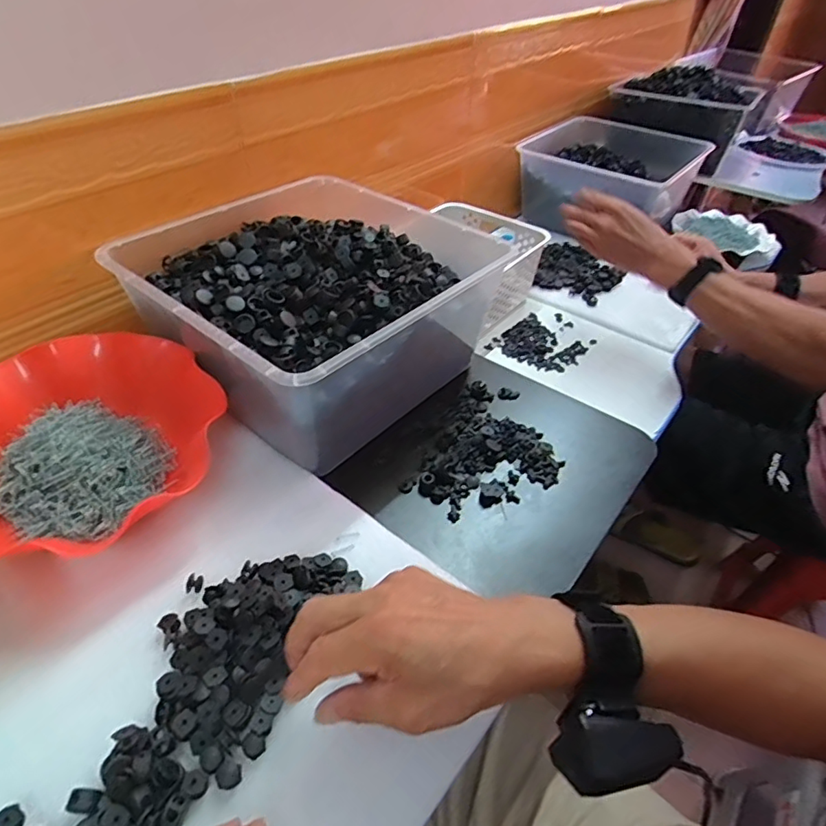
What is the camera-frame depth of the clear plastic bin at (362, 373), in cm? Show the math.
Opposite edges: (255, 434), (508, 244)
Physical size across the line of sight ≈ 33.2 cm
Apparent size = √((508 − 255)² + (434 − 244)²) = 316 px
Focal length ≈ 550 px
Distance from the camera = focal length × physical size / apparent size = 550 × 33.2 / 316 = 57.8 cm
